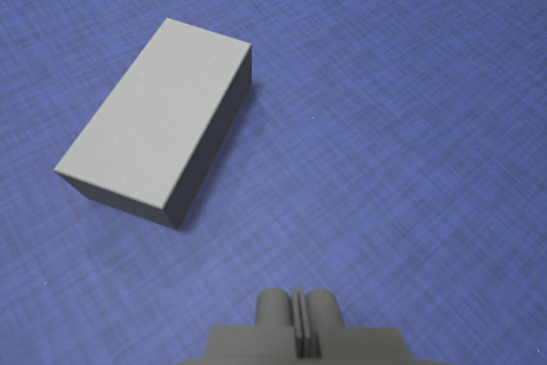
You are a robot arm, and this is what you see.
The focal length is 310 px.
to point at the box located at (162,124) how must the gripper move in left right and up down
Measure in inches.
2.8in to the left and 2.4in up, then it's aligned.
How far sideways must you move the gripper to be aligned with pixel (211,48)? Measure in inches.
Best guess: 1.9in to the left.
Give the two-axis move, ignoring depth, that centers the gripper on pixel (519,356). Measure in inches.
5.1in to the right and 2.5in down.
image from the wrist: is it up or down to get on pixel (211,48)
Nudge it up.
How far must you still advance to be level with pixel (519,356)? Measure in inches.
Around 1.6in to go.
